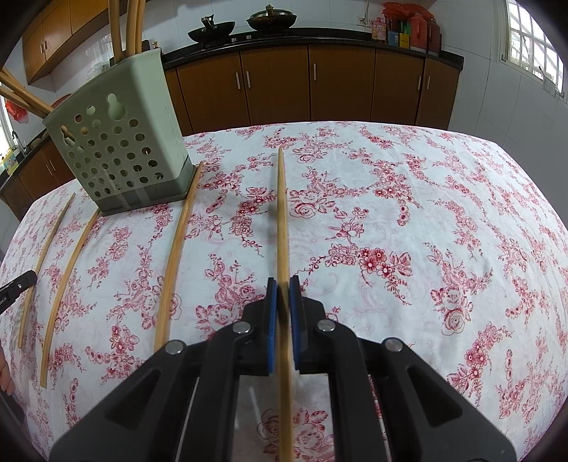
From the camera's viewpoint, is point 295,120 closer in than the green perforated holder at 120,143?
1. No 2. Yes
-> 1.
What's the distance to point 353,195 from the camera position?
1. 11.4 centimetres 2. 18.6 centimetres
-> 2.
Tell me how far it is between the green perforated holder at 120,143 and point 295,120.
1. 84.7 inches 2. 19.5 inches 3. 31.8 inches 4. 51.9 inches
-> 4.
